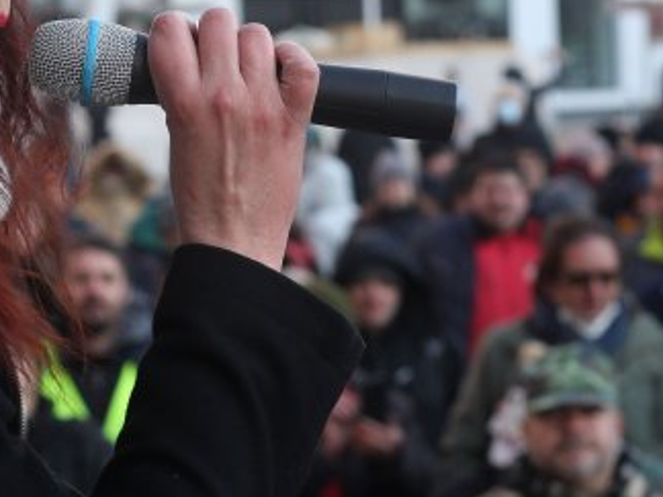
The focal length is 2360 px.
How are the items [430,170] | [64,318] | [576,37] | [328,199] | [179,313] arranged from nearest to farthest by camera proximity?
[179,313] < [64,318] < [328,199] < [430,170] < [576,37]

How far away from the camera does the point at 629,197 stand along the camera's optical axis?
14.0 m

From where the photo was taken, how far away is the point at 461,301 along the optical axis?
964 centimetres

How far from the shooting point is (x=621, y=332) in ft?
24.0

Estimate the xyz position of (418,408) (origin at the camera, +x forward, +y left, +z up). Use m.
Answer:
(8.14, -0.30, -0.55)

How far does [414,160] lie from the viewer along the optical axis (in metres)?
16.5

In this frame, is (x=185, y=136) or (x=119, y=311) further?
(x=119, y=311)

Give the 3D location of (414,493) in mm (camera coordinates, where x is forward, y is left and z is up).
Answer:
(6453, -226, -670)

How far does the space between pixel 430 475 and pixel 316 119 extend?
476cm

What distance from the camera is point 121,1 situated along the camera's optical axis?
36230 mm

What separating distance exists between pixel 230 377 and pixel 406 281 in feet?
21.6

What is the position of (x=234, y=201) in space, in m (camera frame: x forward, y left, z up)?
(1.70, 0.07, 0.03)

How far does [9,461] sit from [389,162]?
10.6 meters

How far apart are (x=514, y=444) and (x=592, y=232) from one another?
5.17 feet

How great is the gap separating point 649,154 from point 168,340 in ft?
44.9

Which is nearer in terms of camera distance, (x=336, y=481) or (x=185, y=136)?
(x=185, y=136)

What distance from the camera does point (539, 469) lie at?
5.20 m

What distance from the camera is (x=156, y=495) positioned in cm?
161

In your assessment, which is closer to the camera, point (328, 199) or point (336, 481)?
point (336, 481)

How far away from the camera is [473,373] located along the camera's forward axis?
23.4ft

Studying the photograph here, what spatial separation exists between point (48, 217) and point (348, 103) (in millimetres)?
271

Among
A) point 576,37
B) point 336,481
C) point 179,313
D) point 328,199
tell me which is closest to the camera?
point 179,313

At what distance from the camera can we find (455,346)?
29.3ft
